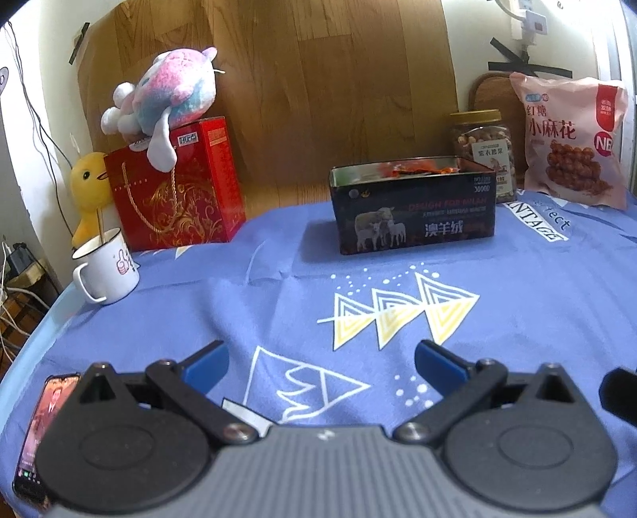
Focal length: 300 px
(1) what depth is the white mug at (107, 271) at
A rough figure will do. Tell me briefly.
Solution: The white mug at (107, 271) lies at roughly 32 centimeters from the camera.
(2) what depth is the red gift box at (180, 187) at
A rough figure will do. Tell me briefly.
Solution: The red gift box at (180, 187) lies at roughly 40 centimeters from the camera.
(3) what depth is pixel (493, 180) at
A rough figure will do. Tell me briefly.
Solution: Pixel (493, 180) lies at roughly 30 centimeters from the camera.
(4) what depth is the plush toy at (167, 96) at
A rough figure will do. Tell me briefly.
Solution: The plush toy at (167, 96) lies at roughly 31 centimeters from the camera.
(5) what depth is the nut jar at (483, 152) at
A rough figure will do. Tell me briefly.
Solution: The nut jar at (483, 152) lies at roughly 38 centimeters from the camera.
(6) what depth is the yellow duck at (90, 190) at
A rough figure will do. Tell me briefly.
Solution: The yellow duck at (90, 190) lies at roughly 38 centimeters from the camera.
